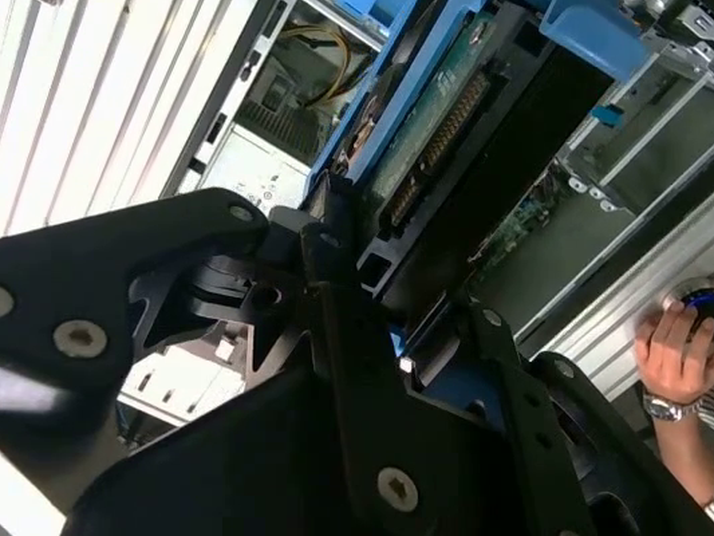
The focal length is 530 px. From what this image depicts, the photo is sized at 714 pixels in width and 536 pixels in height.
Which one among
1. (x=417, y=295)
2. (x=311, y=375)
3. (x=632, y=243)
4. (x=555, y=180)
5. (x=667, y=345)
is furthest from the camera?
(x=667, y=345)

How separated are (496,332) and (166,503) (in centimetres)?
8.6

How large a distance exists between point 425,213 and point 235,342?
2.034ft

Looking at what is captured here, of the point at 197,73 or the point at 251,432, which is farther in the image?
the point at 197,73

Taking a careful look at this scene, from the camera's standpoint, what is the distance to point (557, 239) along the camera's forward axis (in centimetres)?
54.3

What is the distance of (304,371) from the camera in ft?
0.27

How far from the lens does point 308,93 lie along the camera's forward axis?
0.54 metres

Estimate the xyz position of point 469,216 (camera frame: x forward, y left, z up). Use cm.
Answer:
(12.6, -2.7, 1.2)

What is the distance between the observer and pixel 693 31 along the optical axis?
35.3 centimetres

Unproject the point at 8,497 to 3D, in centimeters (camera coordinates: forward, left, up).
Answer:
(6.2, 4.1, -2.7)

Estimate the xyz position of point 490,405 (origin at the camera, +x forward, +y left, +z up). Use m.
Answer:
(0.100, -0.025, -0.026)

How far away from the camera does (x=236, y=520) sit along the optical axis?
0.06 meters

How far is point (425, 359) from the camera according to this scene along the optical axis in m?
0.13

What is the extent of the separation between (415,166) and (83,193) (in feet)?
1.97

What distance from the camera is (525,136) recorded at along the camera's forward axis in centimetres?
11.6

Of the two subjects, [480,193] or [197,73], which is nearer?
[480,193]

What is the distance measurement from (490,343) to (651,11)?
13.86 inches

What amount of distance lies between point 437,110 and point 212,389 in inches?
28.60

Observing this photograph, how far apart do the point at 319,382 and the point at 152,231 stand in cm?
3.9

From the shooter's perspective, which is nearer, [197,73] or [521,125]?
[521,125]

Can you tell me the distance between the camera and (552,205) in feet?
1.91

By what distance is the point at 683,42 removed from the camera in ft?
1.21

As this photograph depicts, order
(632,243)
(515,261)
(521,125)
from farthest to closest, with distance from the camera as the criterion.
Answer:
(515,261), (632,243), (521,125)
